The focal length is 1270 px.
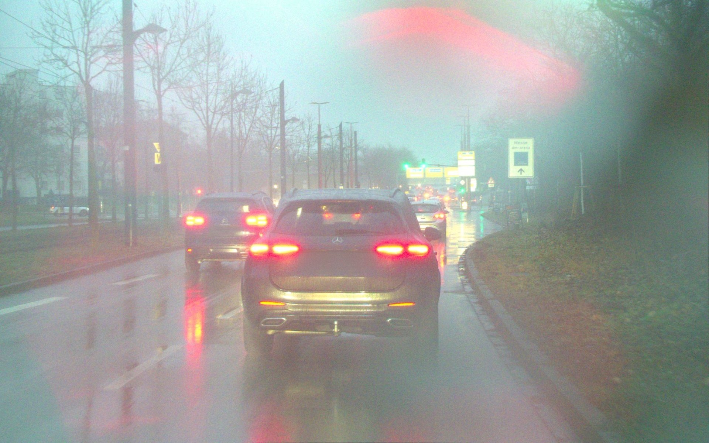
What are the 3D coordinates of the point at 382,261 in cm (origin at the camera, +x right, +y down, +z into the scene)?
(26, 38, 1101)

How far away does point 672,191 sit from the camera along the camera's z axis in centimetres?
2842

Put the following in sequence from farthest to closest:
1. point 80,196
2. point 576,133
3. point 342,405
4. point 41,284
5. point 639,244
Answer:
point 576,133, point 80,196, point 639,244, point 41,284, point 342,405

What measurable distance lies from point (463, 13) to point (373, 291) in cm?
4405

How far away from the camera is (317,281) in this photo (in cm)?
1101

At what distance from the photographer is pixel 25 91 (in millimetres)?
61002

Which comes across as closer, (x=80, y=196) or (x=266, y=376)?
(x=266, y=376)

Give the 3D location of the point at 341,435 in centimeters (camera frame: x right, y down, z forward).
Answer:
(-10, 186, 1085)

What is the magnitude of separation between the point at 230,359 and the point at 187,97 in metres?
36.5

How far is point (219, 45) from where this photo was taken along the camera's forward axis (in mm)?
46428

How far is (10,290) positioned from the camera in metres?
19.6

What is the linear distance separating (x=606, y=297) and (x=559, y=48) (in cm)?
3694

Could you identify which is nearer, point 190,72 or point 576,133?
point 190,72

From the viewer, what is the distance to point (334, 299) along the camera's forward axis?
11.0 meters

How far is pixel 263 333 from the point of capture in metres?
11.0

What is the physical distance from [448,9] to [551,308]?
38.8 meters

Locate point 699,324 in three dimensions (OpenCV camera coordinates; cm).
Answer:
(358, 110, 1304)

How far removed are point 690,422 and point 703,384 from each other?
52.7 inches

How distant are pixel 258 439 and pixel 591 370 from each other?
9.43 feet

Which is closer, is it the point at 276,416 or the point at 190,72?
the point at 276,416

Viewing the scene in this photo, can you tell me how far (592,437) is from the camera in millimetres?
7808

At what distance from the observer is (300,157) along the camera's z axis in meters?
11.0

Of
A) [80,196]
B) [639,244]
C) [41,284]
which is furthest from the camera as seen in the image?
[80,196]
